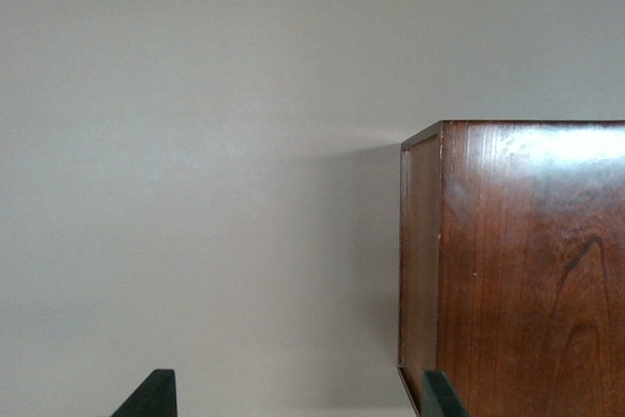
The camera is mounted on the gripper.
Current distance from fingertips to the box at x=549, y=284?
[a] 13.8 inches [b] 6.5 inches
a
